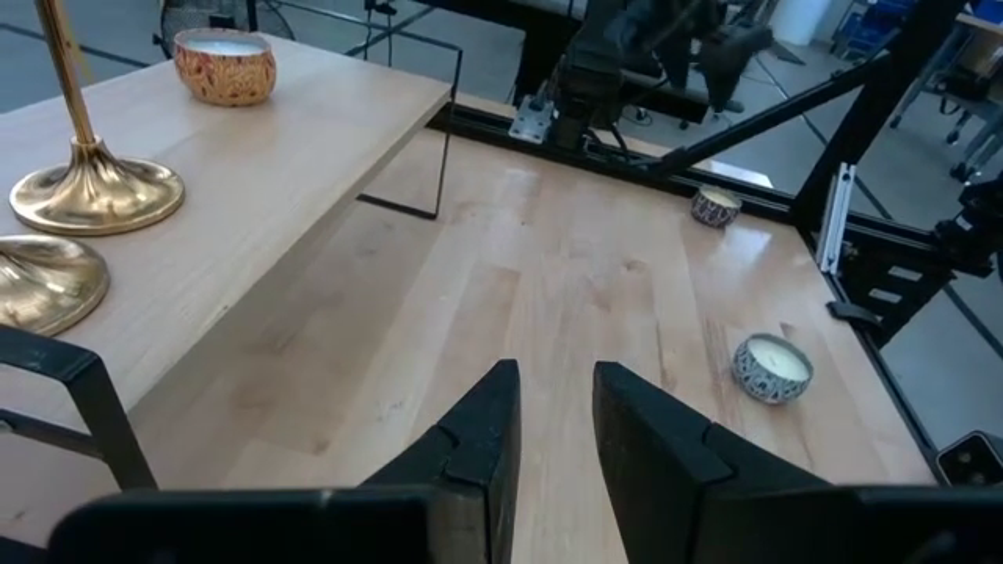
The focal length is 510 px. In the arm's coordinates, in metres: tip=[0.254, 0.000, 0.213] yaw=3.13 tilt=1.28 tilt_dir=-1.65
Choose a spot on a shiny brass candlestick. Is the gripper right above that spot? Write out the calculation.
Shiny brass candlestick: pixel (102, 195)
Going straight down, the gripper lands: below the image
Gap right in the image ≈ -0.187 m
Gap up in the image ≈ 0.132 m
Image right, in the arm's axes = (cos(yaw), sin(yaw)) = (cos(3.13), sin(3.13)) = (-1.000, 0.012)
Image up, in the arm's axes = (-sin(yaw), cos(yaw)) = (-0.012, -1.000)
Move = gap right × image right + gap up × image up = -0.187 × (-1.000, 0.012) + 0.132 × (-0.012, -1.000) = (0.185, -0.134) m
Target = tip + move = (0.254, 0.000) + (0.185, -0.134) = (0.439, -0.134) m
Length of the move = √(0.185² + (-0.134)²) = 0.228 m
Lined up (within 0.02 m)? 0.228 ≥ 0.02, so no
